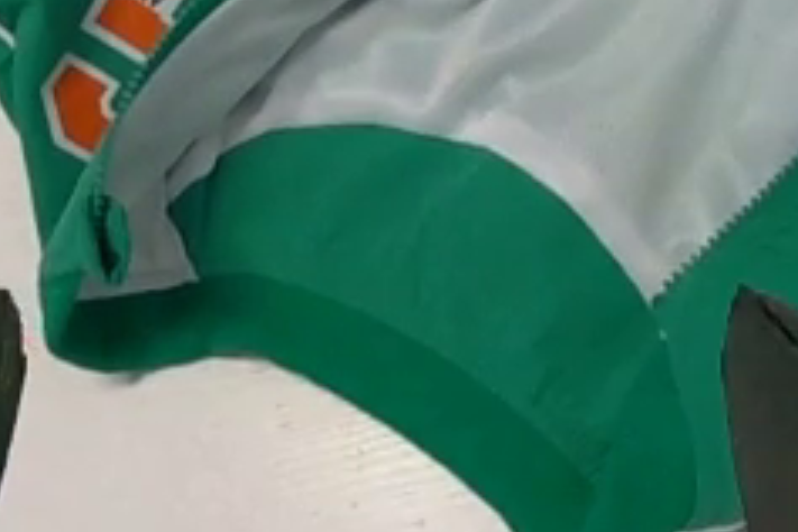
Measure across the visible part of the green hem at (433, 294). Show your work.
Actual span ≈ 9.2 cm
Edges: (383, 418), (490, 156)
Span in the image = sqrt((490 - 383)^2 + (418 - 156)^2) = 283 px
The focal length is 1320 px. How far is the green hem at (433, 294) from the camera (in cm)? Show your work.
Depth = focal length * actual span / span in the image = 1320 * 9.2 / 283 = 42.9 cm
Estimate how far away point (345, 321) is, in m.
0.43
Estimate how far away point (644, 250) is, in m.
0.40
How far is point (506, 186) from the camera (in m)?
0.41
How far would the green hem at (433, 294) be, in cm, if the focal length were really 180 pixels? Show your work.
Depth = focal length * actual span / span in the image = 180 * 9.2 / 283 = 5.9 cm
